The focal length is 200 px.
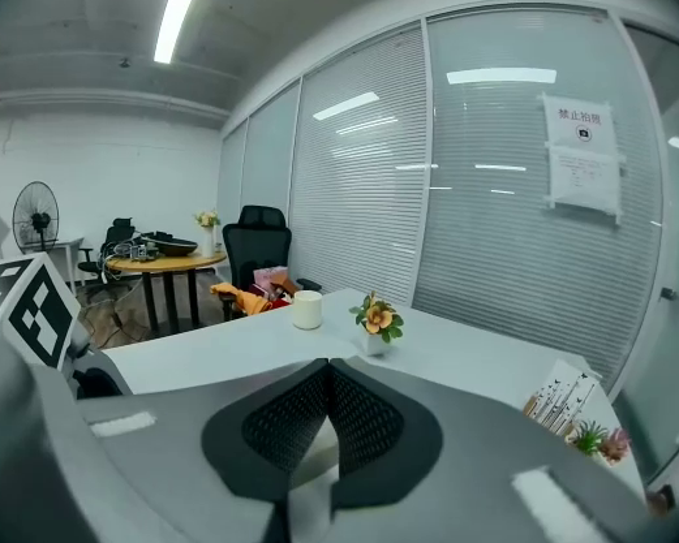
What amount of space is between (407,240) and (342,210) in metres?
0.45

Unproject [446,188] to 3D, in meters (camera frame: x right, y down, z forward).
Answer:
(0.473, -0.365, 0.774)

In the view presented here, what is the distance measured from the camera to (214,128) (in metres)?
2.44

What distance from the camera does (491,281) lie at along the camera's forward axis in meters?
0.70

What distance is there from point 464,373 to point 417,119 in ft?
3.47

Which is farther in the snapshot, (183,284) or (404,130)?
(183,284)

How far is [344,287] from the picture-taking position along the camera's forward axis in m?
1.21

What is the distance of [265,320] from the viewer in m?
0.56

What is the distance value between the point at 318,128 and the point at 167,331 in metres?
2.04

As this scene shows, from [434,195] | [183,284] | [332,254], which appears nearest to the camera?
[434,195]

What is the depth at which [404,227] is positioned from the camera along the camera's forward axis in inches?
36.31

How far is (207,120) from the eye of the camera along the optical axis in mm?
2333

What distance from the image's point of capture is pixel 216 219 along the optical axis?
1251mm

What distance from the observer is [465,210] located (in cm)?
73.8

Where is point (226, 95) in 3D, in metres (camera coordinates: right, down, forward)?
(-1.885, -2.945, 2.332)

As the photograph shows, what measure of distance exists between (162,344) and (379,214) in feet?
3.35

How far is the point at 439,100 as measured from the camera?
2.290 ft

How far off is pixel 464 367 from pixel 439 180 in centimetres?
75.8

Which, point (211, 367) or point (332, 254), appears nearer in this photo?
point (211, 367)

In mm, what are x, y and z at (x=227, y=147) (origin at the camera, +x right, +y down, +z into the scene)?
(-1635, -1810, 2357)

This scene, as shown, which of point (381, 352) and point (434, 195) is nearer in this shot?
point (381, 352)

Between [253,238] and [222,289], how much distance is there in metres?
0.45

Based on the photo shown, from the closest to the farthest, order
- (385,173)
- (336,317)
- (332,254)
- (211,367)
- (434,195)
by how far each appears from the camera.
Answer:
(211,367) → (336,317) → (434,195) → (385,173) → (332,254)
